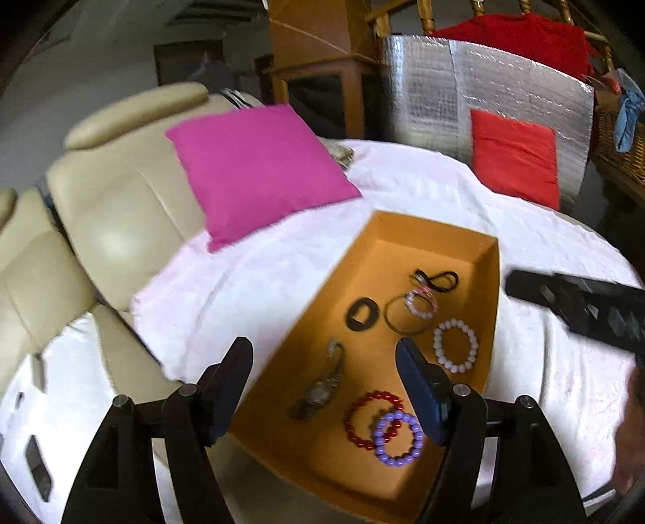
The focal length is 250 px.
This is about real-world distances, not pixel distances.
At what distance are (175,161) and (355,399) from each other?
2.108 feet

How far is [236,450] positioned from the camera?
0.921 feet

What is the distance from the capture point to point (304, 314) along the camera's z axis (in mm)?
264

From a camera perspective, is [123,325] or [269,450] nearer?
[269,450]

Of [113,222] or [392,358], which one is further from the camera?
[113,222]

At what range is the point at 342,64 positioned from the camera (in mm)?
704

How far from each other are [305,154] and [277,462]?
1.974ft

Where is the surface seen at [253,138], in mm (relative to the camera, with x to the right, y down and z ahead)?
(-162, -325, 504)

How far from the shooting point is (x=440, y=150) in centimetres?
95.0

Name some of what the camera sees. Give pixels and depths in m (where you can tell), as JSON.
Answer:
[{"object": "black cord", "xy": [437, 279]}, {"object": "open orange box", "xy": [435, 227], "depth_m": 0.339}, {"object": "cream leather sofa", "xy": [120, 210], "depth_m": 0.406}, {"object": "silver foil panel", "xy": [483, 88]}, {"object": "thin bangle", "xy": [407, 318]}, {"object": "metal watch", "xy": [322, 382], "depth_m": 0.253}]

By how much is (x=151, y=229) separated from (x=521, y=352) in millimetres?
696

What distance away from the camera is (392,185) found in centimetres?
64.7

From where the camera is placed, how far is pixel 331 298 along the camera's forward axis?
0.312m

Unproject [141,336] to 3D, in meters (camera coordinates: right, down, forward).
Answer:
(-0.360, 0.119, 0.388)

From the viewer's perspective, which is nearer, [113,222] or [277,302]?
[277,302]

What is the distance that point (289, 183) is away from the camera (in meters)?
0.520

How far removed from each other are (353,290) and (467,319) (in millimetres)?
163

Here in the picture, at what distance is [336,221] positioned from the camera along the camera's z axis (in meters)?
0.510
